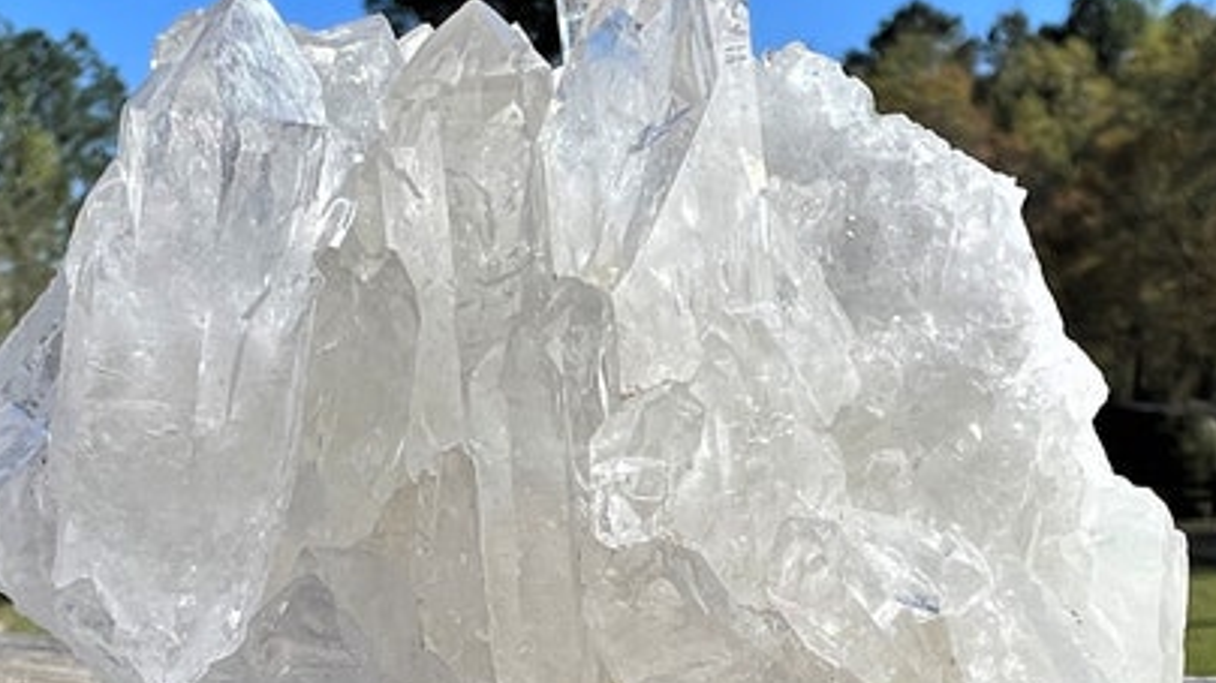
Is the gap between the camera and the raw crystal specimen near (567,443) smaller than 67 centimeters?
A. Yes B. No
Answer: A
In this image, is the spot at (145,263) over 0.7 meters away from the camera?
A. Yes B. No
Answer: B
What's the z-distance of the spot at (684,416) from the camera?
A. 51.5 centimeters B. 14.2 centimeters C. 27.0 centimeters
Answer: C
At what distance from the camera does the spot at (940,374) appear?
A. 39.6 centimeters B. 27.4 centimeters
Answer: B
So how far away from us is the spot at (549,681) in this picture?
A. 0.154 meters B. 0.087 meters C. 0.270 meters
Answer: C
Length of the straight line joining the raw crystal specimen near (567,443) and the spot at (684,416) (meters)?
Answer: 0.014 meters
